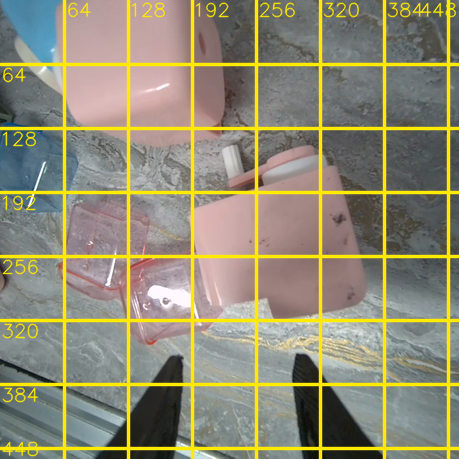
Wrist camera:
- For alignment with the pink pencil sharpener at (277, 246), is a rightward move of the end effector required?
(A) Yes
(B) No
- (A)
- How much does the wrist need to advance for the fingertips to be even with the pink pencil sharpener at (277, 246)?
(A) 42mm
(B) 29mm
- (A)
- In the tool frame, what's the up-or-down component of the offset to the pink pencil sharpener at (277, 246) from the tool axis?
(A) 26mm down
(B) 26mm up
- (B)
